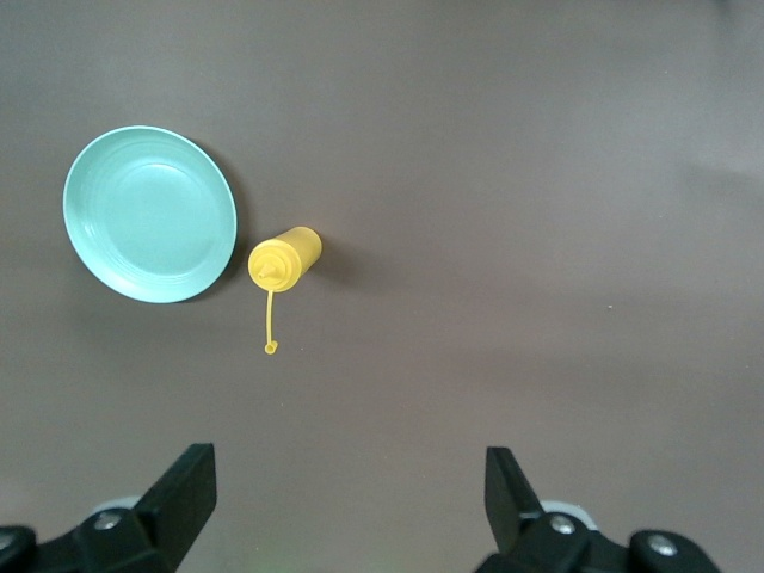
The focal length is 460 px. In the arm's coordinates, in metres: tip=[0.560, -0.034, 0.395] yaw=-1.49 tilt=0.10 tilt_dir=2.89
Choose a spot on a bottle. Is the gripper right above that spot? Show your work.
Bottle: pixel (283, 259)
Spot straight below the gripper: (383, 269)
Offset right in the image: about -0.081 m
Offset up in the image: about 0.035 m
Image right, in the arm's axes = (cos(yaw), sin(yaw)) = (cos(-1.49), sin(-1.49)) = (0.081, -0.997)
Image up, in the arm's axes = (-sin(yaw), cos(yaw)) = (0.997, 0.081)
Move = offset right * image right + offset up * image up = -0.081 * (0.081, -0.997) + 0.035 * (0.997, 0.081) = (0.028, 0.084) m
New position = tip + move = (0.560, -0.034) + (0.028, 0.084) = (0.588, 0.050) m
Length of the move = sqrt(0.028^2 + 0.084^2) = 0.089 m
Lined up (within 0.02 m)? 0.089 >= 0.02, so no
